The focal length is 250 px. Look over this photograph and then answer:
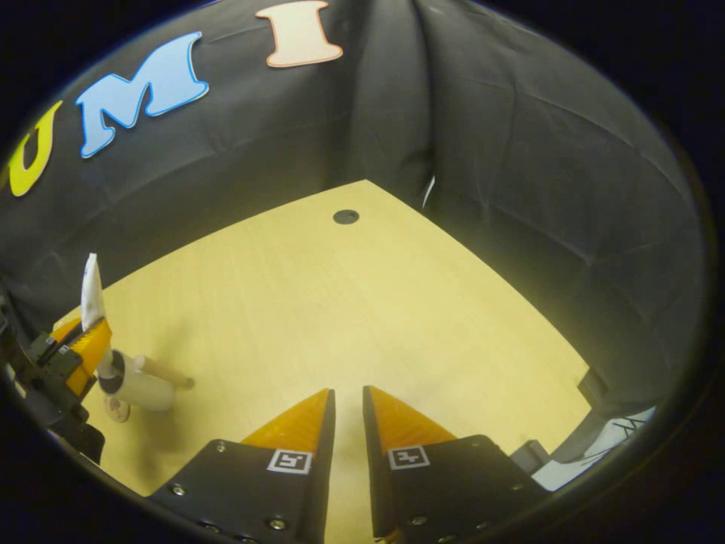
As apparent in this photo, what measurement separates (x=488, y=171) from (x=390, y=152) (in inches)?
9.86

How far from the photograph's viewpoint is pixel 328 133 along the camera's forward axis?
48.9 cm

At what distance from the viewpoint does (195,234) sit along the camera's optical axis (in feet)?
1.61

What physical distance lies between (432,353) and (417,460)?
0.811ft

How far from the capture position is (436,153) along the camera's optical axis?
21.15 inches

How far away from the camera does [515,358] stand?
0.28 m

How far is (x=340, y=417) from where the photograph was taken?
0.777 ft

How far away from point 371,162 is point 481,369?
572 mm

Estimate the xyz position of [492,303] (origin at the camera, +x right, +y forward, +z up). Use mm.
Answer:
(202, 346, -49)

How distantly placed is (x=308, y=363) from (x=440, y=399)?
6.81 inches

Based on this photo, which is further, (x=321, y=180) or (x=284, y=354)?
(x=321, y=180)

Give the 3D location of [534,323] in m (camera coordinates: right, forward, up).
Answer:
(0.275, 0.317, -0.081)

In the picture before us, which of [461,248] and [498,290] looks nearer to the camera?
[498,290]

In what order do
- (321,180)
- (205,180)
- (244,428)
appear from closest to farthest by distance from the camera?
1. (244,428)
2. (205,180)
3. (321,180)

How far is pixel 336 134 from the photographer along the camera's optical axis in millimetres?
497

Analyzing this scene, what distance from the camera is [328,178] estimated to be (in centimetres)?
57.8

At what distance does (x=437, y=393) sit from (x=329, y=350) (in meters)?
0.15

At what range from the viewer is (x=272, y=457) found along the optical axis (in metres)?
0.06

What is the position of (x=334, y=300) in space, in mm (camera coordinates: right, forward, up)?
(-41, 357, -46)

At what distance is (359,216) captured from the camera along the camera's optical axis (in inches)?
19.91

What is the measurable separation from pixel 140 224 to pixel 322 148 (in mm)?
472

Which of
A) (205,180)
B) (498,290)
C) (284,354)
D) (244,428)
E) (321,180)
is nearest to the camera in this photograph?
(244,428)

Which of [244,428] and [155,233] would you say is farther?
[155,233]
